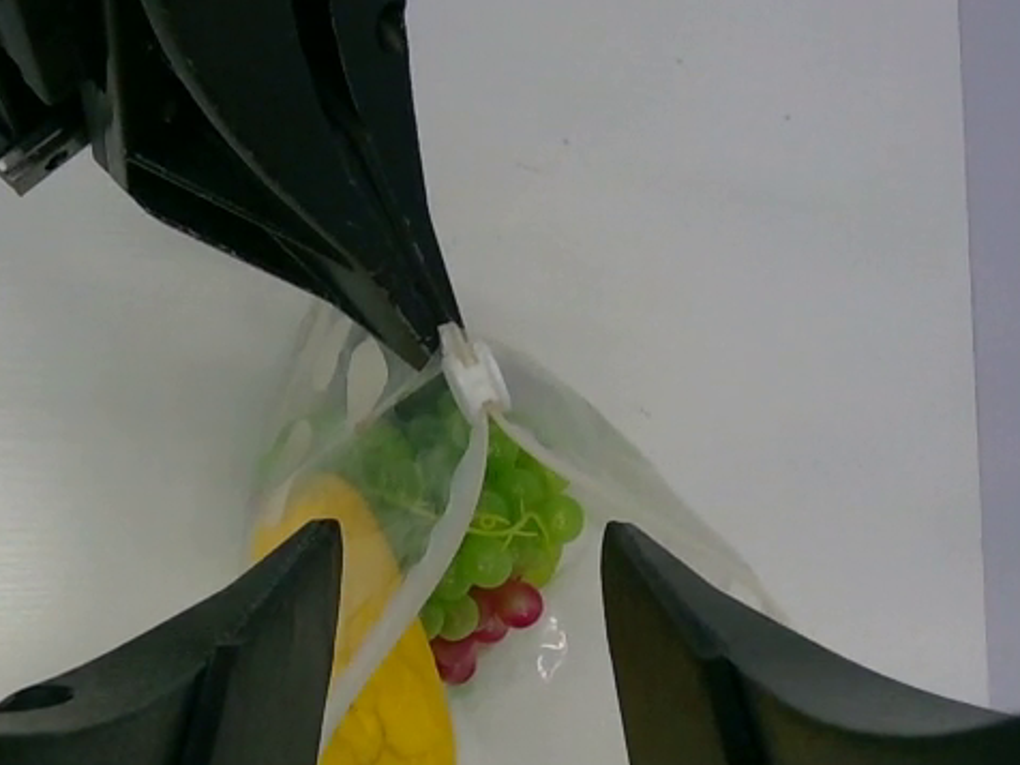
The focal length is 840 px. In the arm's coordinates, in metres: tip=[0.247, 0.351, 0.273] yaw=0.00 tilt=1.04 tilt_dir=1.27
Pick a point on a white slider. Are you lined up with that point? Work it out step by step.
White slider: at (466, 367)
Spot straight below the gripper: (215, 522)
Offset right in the picture ≈ 0.010 m
Offset up in the picture ≈ 0.035 m
Picture right, in the arm's axes = (cos(yaw), sin(yaw)) = (cos(0.00), sin(0.00)) = (1.000, 0.000)
Picture up, in the arm's axes = (-sin(yaw), cos(yaw)) = (0.000, 1.000)
Move = offset right × picture right + offset up × picture up = 0.010 × (1.000, 0.000) + 0.035 × (0.000, 1.000) = (0.010, 0.035) m
Goal = tip + move = (0.247, 0.351) + (0.010, 0.035) = (0.257, 0.386) m
Distance to move = √(0.010² + 0.035²) = 0.036 m
Lined up (within 0.02 m)? 0.036 ≥ 0.02, so no
